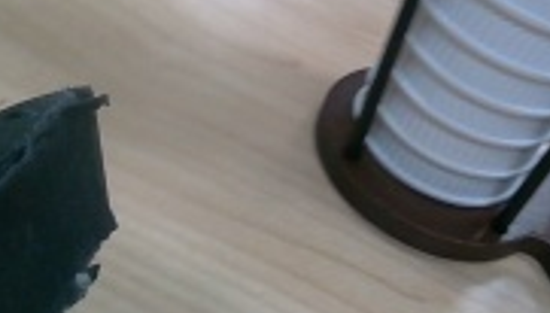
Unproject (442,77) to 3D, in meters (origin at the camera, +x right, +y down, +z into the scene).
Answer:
(0.059, -0.027, 0.224)

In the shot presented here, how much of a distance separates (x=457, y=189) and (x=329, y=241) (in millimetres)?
54

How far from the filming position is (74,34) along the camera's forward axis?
28.5cm

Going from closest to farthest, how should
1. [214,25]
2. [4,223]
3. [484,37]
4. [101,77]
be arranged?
1. [4,223]
2. [484,37]
3. [101,77]
4. [214,25]

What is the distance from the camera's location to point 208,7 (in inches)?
12.86

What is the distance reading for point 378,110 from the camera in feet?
0.820

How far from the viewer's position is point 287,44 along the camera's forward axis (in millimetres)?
325

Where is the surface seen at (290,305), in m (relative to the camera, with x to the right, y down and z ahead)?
(0.006, 0.047, 0.219)

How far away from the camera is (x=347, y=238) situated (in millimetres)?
245

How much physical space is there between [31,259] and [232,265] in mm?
150

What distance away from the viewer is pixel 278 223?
0.241m

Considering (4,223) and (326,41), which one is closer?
(4,223)

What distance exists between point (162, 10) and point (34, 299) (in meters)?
0.254

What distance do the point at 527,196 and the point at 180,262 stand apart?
0.413ft

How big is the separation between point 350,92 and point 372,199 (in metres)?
0.061

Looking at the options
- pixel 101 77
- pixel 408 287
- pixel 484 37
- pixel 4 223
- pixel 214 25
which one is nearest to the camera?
pixel 4 223

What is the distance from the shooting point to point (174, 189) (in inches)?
9.45

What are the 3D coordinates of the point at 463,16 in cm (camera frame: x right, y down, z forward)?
(6.3, -4.6, 21.1)

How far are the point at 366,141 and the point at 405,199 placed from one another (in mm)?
28

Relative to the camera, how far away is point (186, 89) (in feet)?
0.916

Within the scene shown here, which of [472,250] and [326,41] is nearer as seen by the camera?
[472,250]

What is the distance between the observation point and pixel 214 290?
0.215 meters

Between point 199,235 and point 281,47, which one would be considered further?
point 281,47
